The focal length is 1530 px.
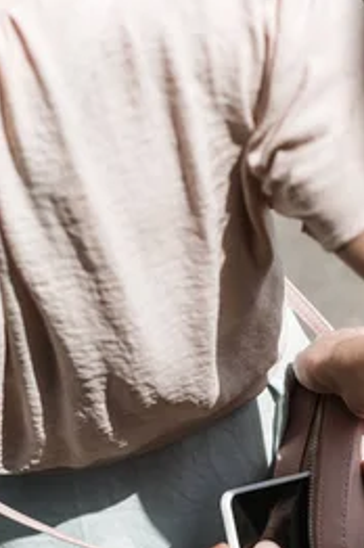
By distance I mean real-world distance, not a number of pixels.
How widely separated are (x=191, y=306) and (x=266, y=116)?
0.18 meters

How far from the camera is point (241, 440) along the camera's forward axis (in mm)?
1247

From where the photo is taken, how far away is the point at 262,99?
0.90 m

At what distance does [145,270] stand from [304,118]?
16cm

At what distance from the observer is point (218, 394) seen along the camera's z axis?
113 cm

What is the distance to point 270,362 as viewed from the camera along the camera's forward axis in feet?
3.82

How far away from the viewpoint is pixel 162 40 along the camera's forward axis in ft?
2.89

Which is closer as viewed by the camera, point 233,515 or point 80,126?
point 80,126

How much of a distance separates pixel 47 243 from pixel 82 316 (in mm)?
69

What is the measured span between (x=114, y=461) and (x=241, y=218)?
0.29 meters

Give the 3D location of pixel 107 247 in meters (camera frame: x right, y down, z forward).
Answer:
(-0.05, -0.02, 0.97)

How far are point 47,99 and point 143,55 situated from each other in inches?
2.5

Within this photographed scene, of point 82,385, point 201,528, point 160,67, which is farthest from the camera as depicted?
point 201,528

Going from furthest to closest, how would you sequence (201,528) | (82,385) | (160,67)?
1. (201,528)
2. (82,385)
3. (160,67)

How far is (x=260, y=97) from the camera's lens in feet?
2.96

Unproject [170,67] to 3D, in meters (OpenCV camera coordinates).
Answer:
(-0.01, -0.12, 0.89)

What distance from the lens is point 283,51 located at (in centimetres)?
88

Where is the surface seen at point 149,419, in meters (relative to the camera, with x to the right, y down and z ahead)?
(-0.02, 0.11, 1.13)

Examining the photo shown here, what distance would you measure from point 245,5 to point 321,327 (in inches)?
19.1

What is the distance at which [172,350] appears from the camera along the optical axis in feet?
3.47

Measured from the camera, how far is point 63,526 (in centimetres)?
123

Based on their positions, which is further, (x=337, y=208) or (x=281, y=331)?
(x=281, y=331)

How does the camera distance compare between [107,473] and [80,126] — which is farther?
[107,473]
